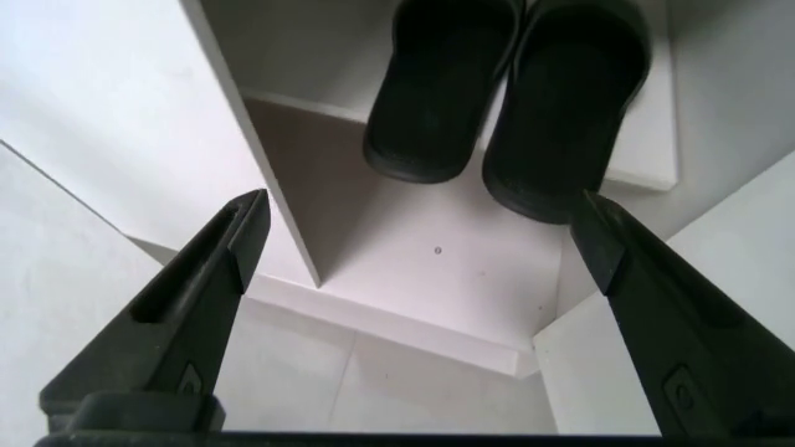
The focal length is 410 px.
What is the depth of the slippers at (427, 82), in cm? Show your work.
Actual span ≈ 6.5 cm
Edges: (386, 72), (492, 99)
Apparent span = √((492 − 386)² + (99 − 72)²) = 109 px
Depth = focal length × actual span / apparent span = 410 × 6.5 / 109 = 24.4 cm
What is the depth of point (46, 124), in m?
0.26
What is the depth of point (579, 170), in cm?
21.3
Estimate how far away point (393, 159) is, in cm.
22.2
